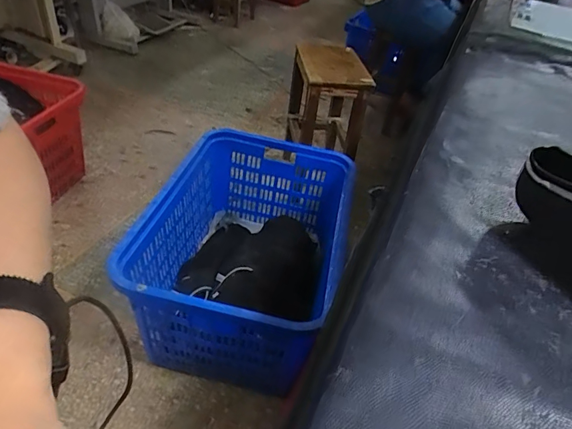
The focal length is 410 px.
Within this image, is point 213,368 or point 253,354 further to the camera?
point 213,368

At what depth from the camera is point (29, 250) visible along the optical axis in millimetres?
250

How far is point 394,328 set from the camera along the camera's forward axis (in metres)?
0.29

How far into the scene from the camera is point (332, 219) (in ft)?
4.19

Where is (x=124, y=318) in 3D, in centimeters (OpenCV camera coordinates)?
(-42.7, 27.4, 109.0)

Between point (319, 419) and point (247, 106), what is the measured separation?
1.91 meters

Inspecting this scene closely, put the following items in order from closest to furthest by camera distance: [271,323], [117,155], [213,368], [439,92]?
1. [271,323]
2. [439,92]
3. [213,368]
4. [117,155]

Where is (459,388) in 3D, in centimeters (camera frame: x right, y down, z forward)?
(10.9, 11.0, 26.0)

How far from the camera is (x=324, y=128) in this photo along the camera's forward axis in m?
1.68

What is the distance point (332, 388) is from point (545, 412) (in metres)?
0.13

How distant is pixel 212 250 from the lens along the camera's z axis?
114.9 centimetres

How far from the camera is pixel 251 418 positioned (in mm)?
930

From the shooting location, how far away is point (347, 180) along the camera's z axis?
1.19 meters

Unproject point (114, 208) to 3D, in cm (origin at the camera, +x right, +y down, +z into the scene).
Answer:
(-58.3, -1.9, 140.1)

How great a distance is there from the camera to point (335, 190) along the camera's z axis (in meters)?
1.24

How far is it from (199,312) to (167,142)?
113.1cm

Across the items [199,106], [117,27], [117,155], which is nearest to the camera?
[117,155]

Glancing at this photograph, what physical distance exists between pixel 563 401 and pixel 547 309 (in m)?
0.08

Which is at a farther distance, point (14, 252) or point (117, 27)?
point (117, 27)

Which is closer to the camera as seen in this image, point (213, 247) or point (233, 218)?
point (213, 247)

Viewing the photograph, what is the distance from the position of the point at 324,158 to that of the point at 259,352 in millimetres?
601

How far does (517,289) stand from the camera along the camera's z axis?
13.02 inches

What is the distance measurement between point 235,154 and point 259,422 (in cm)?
73.0
